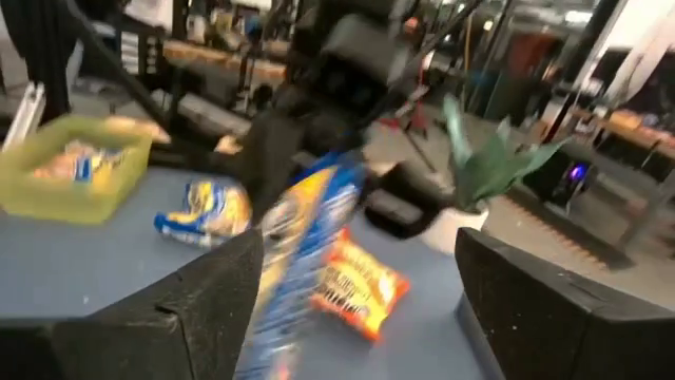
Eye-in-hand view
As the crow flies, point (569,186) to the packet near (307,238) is 372 cm.
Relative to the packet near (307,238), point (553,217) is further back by 282 cm.
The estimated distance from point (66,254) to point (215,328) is 40 cm.
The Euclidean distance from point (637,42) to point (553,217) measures 263 cm.
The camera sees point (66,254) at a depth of 37 cm.
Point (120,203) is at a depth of 47 cm.
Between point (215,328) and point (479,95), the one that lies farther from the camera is point (479,95).
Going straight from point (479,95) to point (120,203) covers 492 cm.
